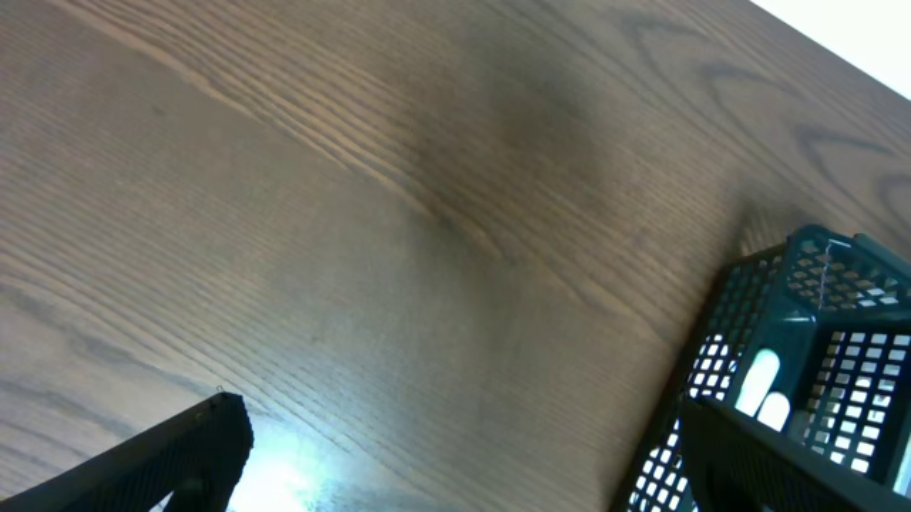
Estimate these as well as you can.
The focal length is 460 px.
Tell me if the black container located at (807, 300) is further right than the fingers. Yes.
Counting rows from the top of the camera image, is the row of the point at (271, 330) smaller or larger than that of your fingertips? Smaller.
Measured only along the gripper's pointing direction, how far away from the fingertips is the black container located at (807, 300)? 261 mm.
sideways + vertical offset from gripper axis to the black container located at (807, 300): Right by 294 mm; down by 131 mm.
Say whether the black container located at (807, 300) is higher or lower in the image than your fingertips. Higher.
